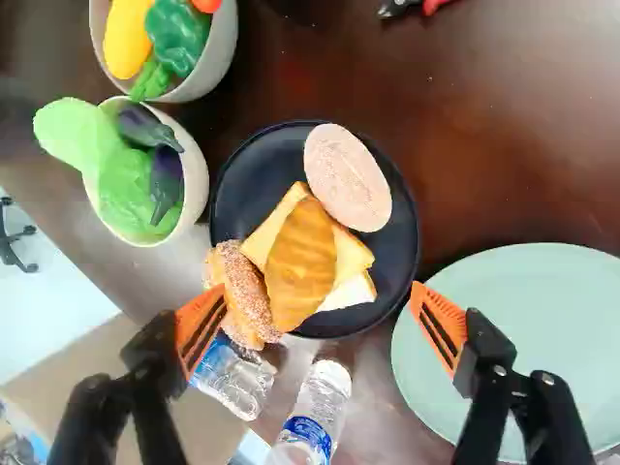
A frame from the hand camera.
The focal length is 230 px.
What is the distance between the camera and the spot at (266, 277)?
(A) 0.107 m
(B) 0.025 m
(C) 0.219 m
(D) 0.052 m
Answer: (C) 0.219 m
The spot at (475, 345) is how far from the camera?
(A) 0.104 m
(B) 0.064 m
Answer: (A) 0.104 m
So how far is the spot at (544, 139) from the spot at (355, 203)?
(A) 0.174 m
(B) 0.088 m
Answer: (A) 0.174 m
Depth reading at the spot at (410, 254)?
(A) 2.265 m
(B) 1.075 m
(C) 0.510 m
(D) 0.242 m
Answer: (D) 0.242 m
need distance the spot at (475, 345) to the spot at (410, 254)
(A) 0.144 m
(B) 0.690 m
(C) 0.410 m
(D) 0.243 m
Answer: (A) 0.144 m
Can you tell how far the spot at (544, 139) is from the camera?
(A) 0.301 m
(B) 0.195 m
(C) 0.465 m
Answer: (B) 0.195 m
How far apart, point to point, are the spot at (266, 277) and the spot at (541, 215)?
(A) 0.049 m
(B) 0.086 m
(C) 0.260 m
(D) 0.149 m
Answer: (C) 0.260 m
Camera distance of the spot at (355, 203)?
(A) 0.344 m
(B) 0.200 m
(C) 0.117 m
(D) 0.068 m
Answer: (B) 0.200 m
